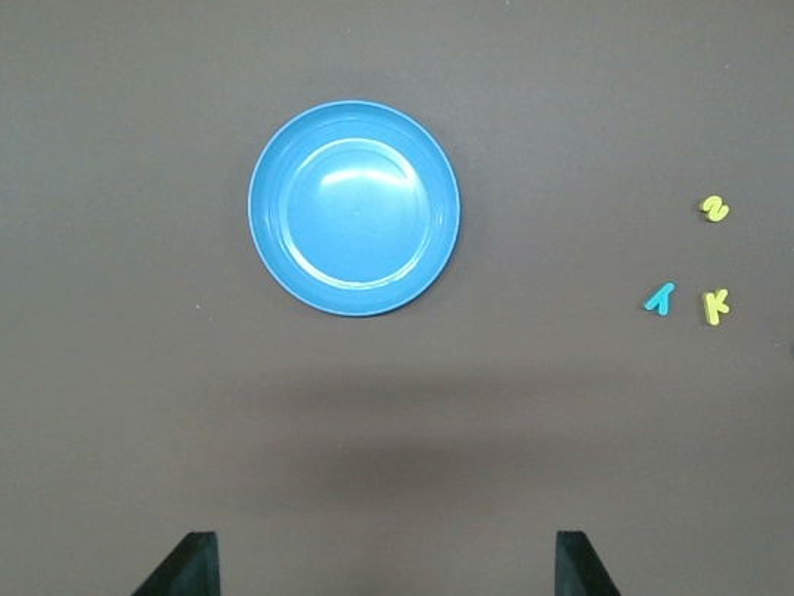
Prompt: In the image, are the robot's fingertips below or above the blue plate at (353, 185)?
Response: below

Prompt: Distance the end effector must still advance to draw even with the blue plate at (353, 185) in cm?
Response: approximately 39.6 centimeters

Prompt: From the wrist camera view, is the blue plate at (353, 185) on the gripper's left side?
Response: yes

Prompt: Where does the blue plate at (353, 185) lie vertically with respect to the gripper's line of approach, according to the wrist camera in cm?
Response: 16.4 centimeters up

